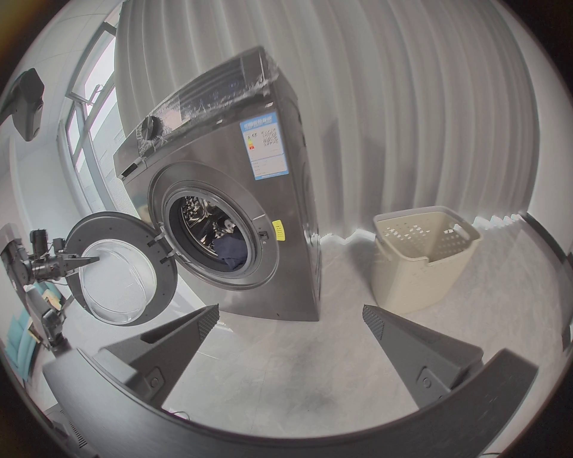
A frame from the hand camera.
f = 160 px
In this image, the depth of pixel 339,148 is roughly 71.1 centimetres.
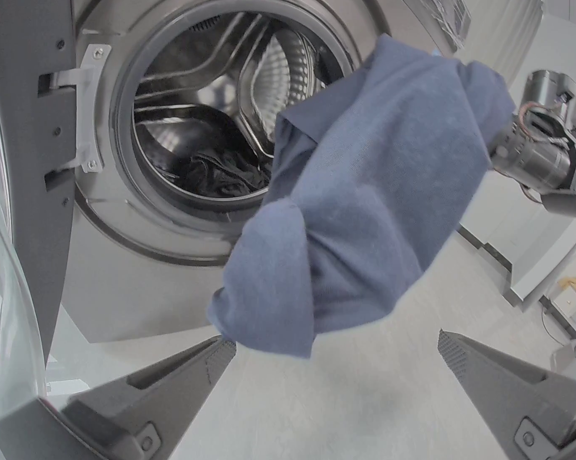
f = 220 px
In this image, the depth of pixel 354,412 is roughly 40.8 centimetres.
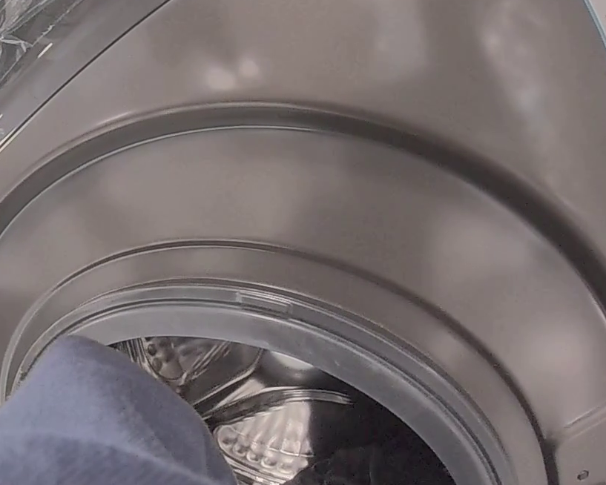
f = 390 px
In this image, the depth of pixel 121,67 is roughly 12.9 centimetres.
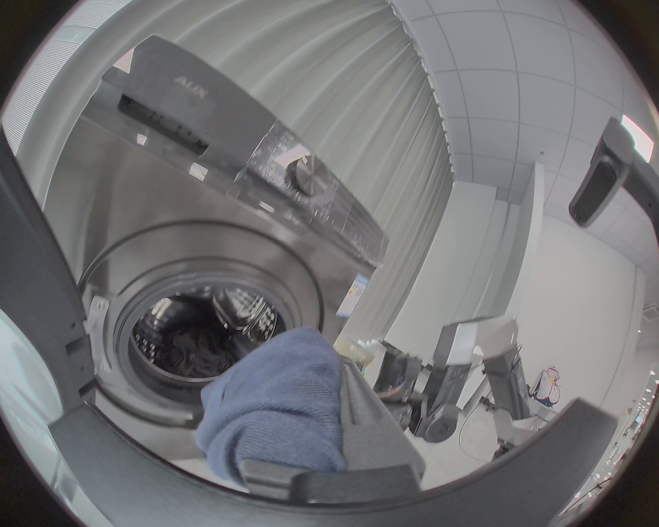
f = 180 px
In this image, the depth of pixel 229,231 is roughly 20.0 centimetres.
